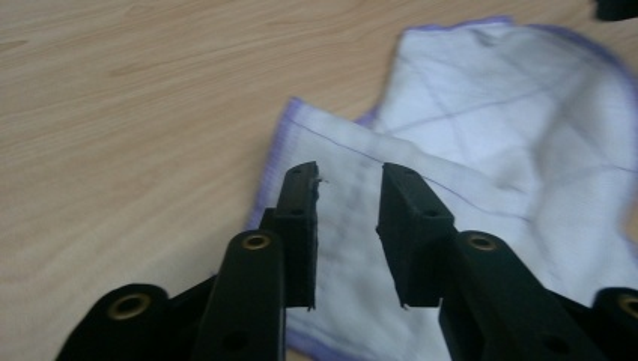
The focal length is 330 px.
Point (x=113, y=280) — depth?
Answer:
14.6 centimeters.
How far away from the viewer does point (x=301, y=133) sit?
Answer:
19.9 centimeters.
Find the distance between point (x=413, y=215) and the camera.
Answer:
7.6 centimeters.
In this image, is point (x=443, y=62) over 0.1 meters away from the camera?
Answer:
Yes.
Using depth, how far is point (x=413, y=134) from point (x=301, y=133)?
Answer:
7.2 centimeters.
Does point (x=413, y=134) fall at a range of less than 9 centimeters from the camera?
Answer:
No.
